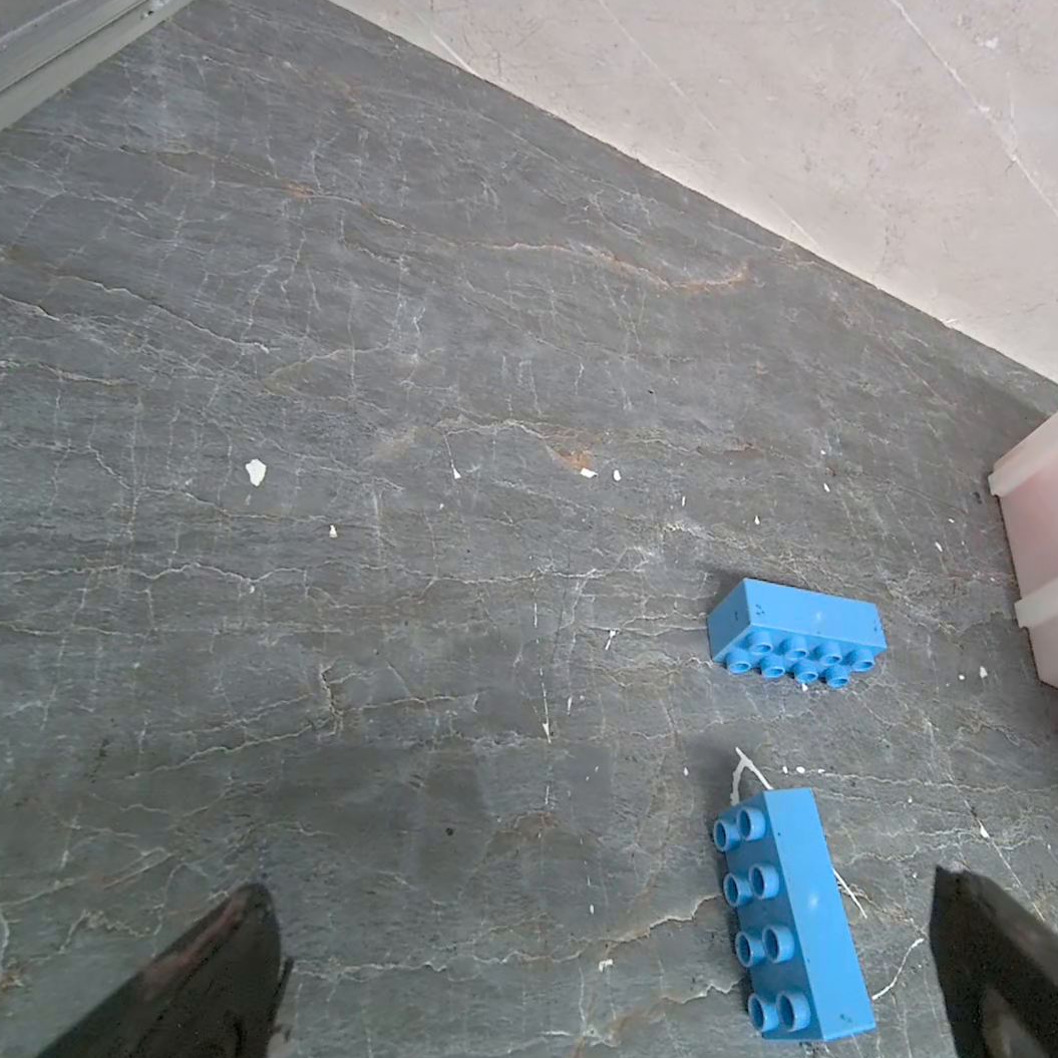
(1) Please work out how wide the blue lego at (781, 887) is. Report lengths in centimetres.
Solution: 3.5 cm.
